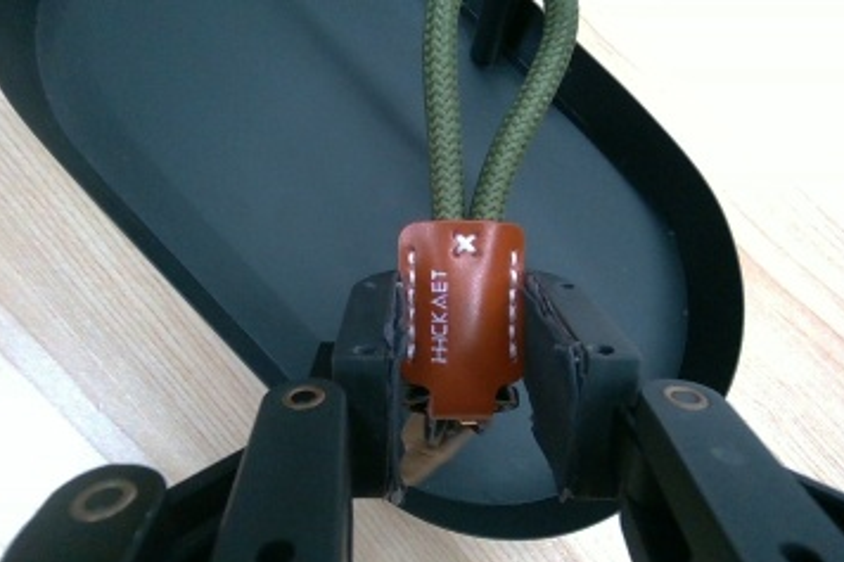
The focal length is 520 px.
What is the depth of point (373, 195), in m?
0.20
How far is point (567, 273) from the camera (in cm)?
19.5
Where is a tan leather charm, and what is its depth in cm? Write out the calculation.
Position in the image: (458, 254)
Endpoints: (461, 221), (461, 418)
Span in the image = 418 - 221 = 197 px
Physical span ≈ 3.3 cm
Distance from the camera = focal length * physical span / span in the image = 520 * 3.3 / 197 = 8.7 cm
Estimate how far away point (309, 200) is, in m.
0.20
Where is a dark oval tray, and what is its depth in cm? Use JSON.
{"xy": [226, 112], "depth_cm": 19.8}
